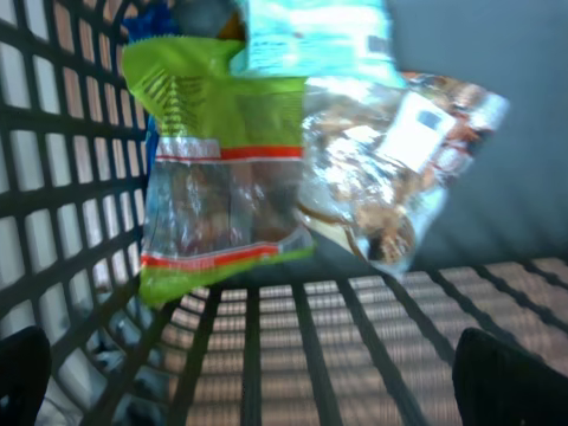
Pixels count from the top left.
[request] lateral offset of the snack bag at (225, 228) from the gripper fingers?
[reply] 0.5 in to the left
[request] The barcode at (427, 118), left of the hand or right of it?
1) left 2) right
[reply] 2
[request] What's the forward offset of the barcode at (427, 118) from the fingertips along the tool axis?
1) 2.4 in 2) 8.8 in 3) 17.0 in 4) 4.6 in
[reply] 2
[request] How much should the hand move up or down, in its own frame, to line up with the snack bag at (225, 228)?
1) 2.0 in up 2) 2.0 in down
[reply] 2
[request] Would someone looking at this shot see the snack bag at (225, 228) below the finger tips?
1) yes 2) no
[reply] 2
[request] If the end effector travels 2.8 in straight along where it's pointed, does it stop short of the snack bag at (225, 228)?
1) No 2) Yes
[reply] 2
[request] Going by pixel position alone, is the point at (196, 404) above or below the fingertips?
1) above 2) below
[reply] 2
